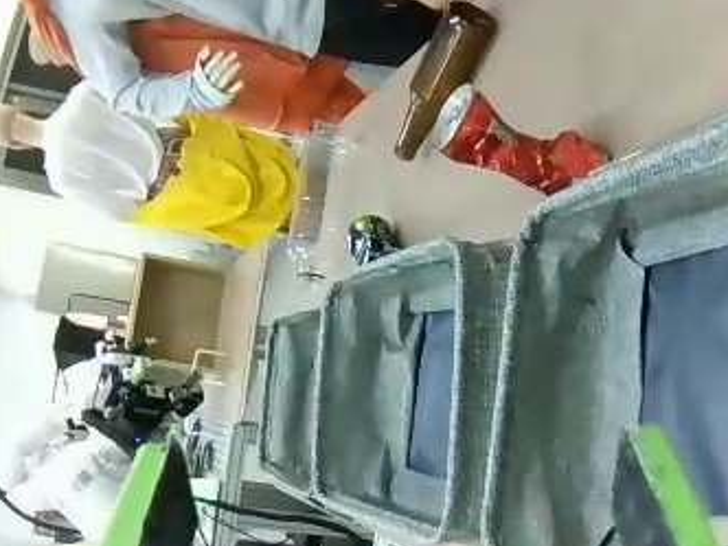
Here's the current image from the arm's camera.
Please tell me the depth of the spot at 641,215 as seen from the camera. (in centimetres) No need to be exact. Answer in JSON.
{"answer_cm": 46}

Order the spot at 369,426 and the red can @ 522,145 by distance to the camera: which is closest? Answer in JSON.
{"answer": "red can @ 522,145"}

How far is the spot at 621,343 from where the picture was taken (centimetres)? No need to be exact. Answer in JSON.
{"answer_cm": 48}

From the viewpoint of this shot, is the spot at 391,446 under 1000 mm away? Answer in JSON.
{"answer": true}

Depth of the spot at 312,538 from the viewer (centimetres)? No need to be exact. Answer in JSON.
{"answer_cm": 253}

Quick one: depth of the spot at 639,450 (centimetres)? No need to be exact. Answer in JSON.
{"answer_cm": 13}

